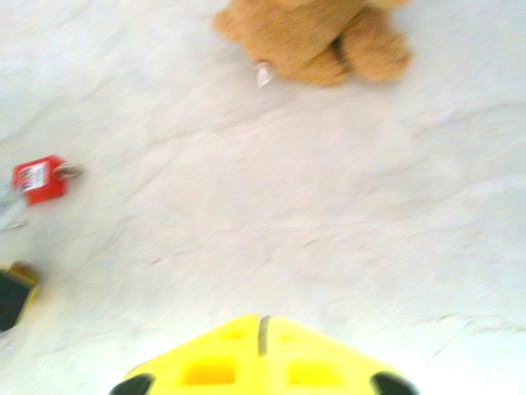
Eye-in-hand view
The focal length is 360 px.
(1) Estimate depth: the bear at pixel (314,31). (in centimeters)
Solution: 29.8 centimeters
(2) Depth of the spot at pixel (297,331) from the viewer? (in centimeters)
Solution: 8.1 centimeters
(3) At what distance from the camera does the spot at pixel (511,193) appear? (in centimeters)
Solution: 28.7 centimeters
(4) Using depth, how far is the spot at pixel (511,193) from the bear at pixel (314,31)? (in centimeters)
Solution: 20.8 centimeters
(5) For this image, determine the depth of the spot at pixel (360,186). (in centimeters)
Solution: 31.1 centimeters
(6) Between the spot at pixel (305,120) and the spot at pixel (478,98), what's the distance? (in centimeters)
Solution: 15.4 centimeters
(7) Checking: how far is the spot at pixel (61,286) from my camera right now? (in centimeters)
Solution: 32.8 centimeters
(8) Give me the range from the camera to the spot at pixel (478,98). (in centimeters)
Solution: 32.0 centimeters
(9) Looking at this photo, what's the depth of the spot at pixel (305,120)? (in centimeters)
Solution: 34.2 centimeters
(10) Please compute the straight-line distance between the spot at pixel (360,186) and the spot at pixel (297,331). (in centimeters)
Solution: 24.6 centimeters
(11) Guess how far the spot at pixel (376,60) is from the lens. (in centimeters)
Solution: 30.9 centimeters
